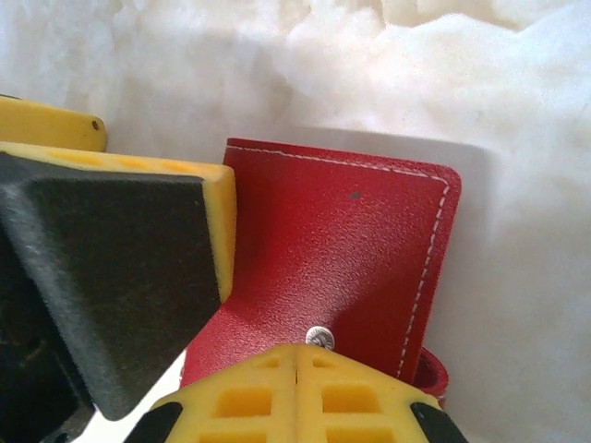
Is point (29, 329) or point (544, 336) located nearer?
point (29, 329)

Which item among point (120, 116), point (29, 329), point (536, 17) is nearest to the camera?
point (29, 329)

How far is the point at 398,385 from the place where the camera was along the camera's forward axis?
6.9 cm

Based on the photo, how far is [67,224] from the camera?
0.191ft

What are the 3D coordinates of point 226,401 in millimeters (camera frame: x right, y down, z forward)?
(-14, 34, 71)

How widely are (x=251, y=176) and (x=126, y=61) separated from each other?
10.3cm

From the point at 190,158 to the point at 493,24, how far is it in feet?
0.359

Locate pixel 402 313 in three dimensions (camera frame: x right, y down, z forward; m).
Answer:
(0.025, 0.021, 0.086)

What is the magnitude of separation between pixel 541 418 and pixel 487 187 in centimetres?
5.7

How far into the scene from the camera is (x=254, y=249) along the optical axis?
0.110 meters

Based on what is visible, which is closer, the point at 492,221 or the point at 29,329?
the point at 29,329

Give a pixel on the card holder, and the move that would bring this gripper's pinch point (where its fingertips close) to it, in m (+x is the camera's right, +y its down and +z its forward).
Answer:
[351, 249], offset (0.014, -0.029, 0.000)

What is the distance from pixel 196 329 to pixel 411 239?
0.057m

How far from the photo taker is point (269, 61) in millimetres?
124

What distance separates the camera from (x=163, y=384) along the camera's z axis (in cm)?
15.8

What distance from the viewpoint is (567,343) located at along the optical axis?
0.083 metres

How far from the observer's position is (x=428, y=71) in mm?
98

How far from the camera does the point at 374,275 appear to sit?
9.0 cm
